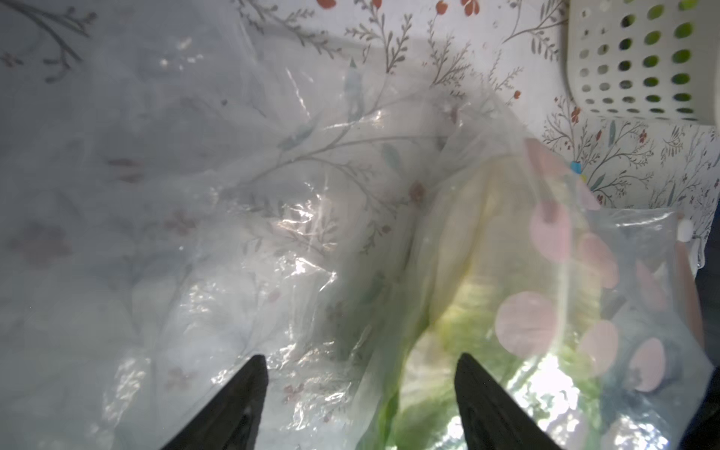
lateral correction for the white basket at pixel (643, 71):
17.1 cm right
Gripper-view vertical move to the white basket:
up
forward gap from the jaw tips along the gripper's axis to the white basket:
11.2 cm
